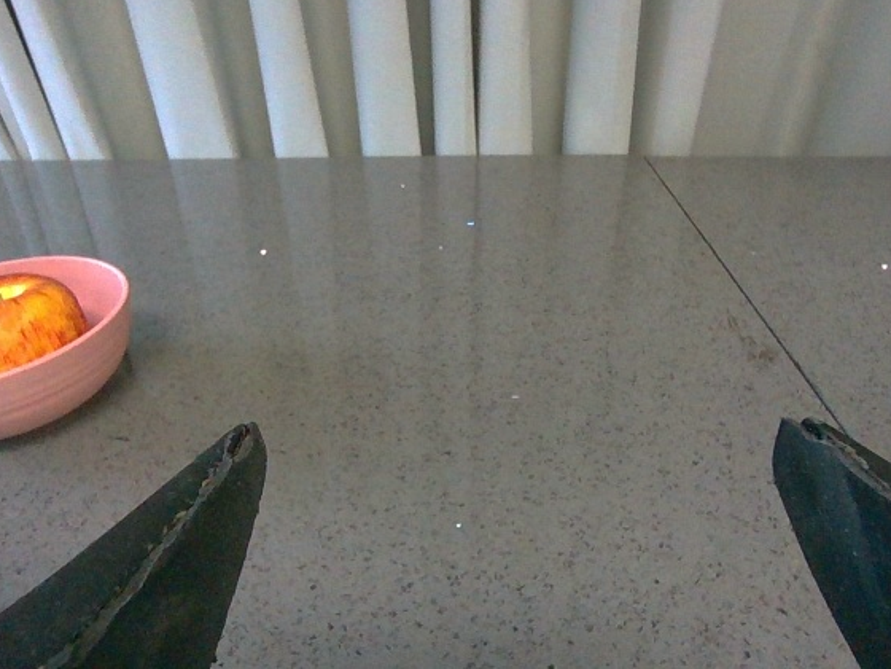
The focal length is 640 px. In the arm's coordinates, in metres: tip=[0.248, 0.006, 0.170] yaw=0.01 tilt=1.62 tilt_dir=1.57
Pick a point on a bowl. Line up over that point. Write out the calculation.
Bowl: at (35, 384)
Spot straight below the gripper: below the image
Gap right in the image: about -0.199 m
Gap up in the image: about 0.157 m
Image right, in the arm's axes = (cos(yaw), sin(yaw)) = (cos(0.01), sin(0.01)) = (1.000, 0.010)
Image up, in the arm's axes = (-sin(yaw), cos(yaw)) = (-0.010, 1.000)
Move = gap right * image right + gap up * image up = -0.199 * (1.000, 0.010) + 0.157 * (-0.010, 1.000) = (-0.201, 0.155) m
Target = tip + move = (0.248, 0.006) + (-0.201, 0.155) = (0.047, 0.161) m
Length of the move = sqrt((-0.201)^2 + 0.155^2) = 0.254 m
Lined up to begin with (within 0.02 m)? 0.254 >= 0.02, so no
